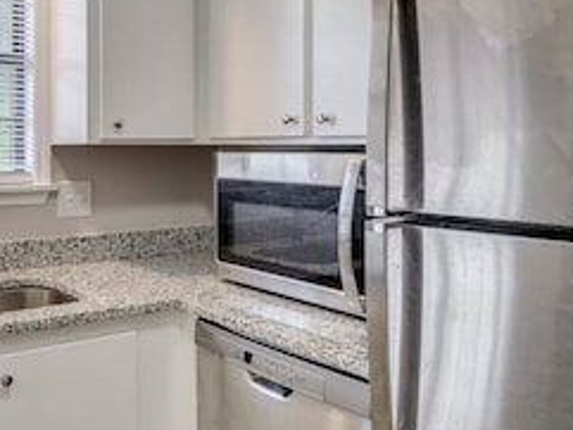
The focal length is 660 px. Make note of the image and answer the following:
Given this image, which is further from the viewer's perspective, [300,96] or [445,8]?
[300,96]

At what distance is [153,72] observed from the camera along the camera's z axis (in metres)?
2.21

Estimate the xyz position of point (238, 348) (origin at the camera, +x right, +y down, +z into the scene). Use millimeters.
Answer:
(-136, 334, 1717)

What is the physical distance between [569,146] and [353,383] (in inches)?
28.0

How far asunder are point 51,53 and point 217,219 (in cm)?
83

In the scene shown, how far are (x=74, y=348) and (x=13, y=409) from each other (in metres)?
0.21

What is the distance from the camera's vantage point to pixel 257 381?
168cm

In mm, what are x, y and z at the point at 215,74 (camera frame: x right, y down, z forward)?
(-260, -491, 2266)

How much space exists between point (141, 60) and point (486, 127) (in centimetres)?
145

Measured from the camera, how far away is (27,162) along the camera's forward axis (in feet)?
7.06

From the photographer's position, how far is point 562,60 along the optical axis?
3.03ft

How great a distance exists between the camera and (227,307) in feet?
5.83

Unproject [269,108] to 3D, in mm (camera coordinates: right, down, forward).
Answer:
(-67, -339, 2082)

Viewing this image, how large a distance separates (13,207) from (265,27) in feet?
3.38

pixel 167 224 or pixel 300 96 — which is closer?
pixel 300 96

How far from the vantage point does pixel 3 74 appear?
6.76 feet

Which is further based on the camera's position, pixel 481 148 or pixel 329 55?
pixel 329 55

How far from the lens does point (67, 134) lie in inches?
83.2

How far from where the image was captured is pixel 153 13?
86.0 inches

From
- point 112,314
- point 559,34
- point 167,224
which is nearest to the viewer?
point 559,34

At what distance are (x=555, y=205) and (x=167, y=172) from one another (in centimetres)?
180

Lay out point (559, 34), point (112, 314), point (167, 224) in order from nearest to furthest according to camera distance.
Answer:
point (559, 34)
point (112, 314)
point (167, 224)

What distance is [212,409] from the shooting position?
5.98 ft
